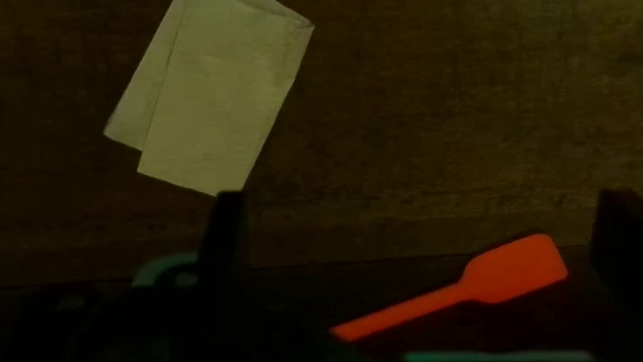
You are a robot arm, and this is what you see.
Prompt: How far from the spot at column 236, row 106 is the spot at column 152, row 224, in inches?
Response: The distance is about 5.5 inches.

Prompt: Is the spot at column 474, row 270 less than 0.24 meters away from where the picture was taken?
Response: No

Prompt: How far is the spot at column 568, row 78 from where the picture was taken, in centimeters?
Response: About 51.9 centimeters.

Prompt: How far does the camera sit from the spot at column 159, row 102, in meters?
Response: 0.517 meters.

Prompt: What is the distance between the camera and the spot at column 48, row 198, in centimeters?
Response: It's about 56.1 centimeters away.

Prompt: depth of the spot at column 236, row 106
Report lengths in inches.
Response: Maybe 20.4 inches.

